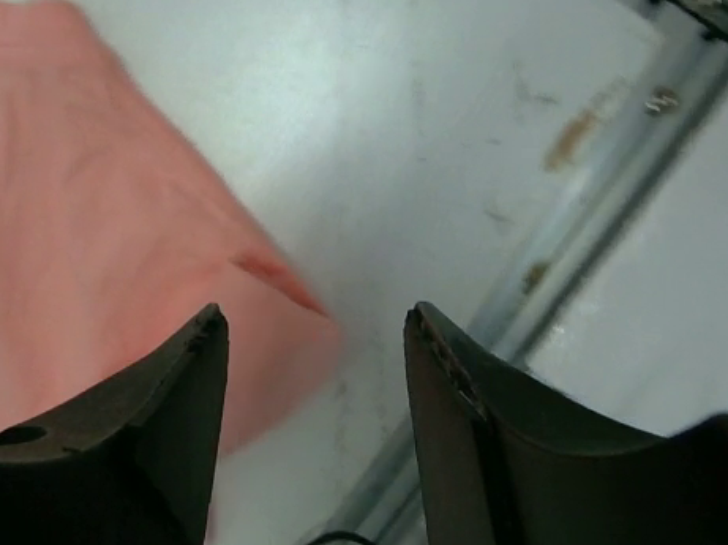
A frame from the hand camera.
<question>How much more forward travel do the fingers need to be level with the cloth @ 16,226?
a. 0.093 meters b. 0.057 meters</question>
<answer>a.</answer>
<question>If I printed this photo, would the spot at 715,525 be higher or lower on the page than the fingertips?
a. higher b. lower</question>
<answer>b.</answer>
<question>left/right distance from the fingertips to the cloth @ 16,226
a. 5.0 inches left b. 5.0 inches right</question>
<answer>a.</answer>
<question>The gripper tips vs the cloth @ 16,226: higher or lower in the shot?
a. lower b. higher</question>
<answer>a.</answer>
